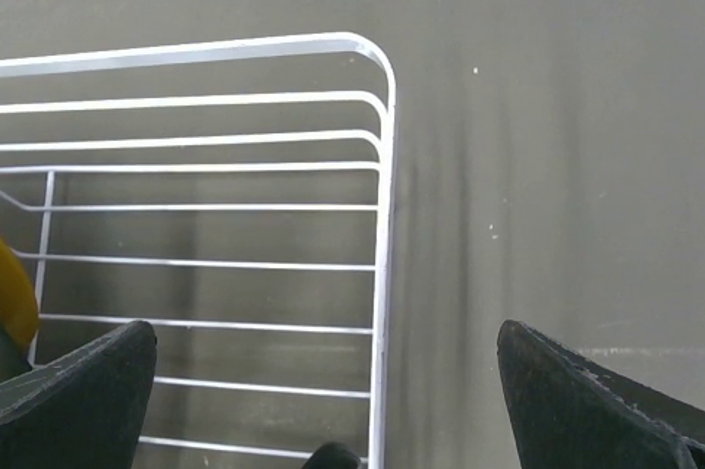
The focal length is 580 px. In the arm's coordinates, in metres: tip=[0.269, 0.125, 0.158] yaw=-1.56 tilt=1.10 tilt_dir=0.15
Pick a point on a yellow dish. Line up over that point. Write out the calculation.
Yellow dish: at (6, 298)
Where the gripper would land: (401, 354)
Offset right in the picture ~ -0.159 m
Offset up in the picture ~ 0.021 m
Picture right, in the arm's axes = (cos(yaw), sin(yaw)) = (cos(-1.56), sin(-1.56)) = (0.011, -1.000)
Picture up, in the arm's axes = (-sin(yaw), cos(yaw)) = (1.000, 0.011)
Move = offset right * picture right + offset up * picture up = -0.159 * (0.011, -1.000) + 0.021 * (1.000, 0.011) = (0.019, 0.159) m
New position = tip + move = (0.269, 0.125) + (0.019, 0.159) = (0.288, 0.284) m
Distance to move = sqrt(0.019**2 + 0.159**2) = 0.160 m
Lined up to begin with (within 0.02 m)? 0.160 >= 0.02, so no
